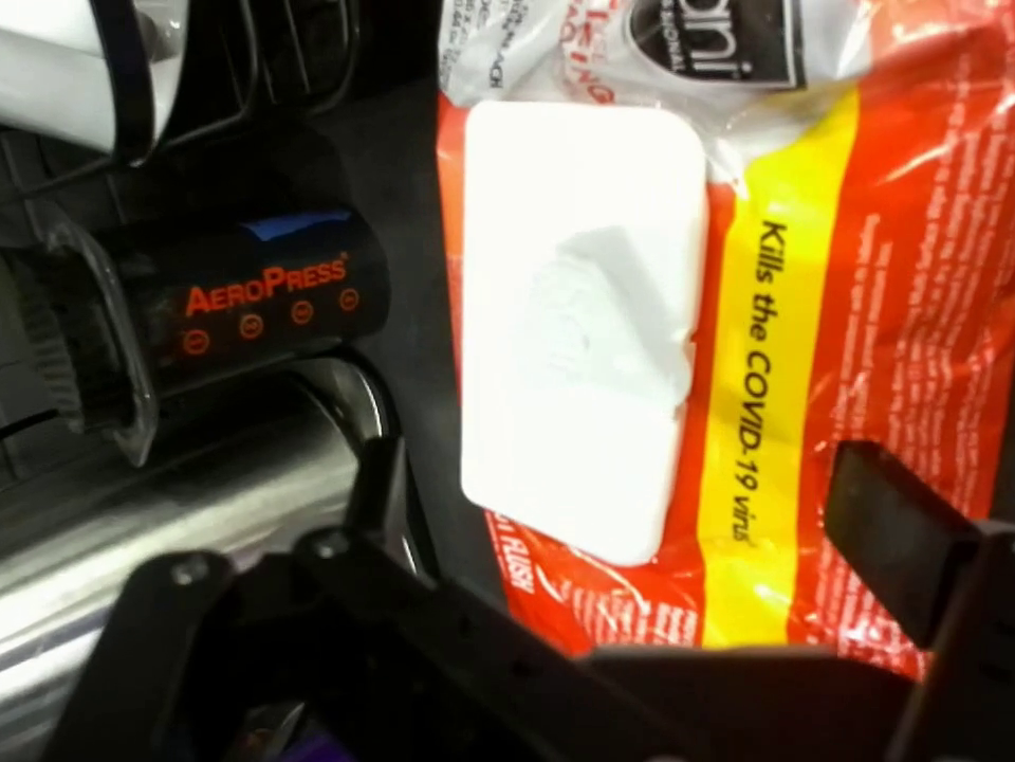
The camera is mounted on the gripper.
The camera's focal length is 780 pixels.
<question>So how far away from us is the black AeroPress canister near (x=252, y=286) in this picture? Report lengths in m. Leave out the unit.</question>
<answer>0.308</answer>
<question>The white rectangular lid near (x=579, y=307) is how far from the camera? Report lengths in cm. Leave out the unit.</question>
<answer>17.6</answer>
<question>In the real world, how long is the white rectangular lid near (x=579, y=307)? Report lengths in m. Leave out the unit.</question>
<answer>0.110</answer>
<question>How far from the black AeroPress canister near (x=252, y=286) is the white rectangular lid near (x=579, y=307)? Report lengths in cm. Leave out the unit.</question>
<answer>17.4</answer>
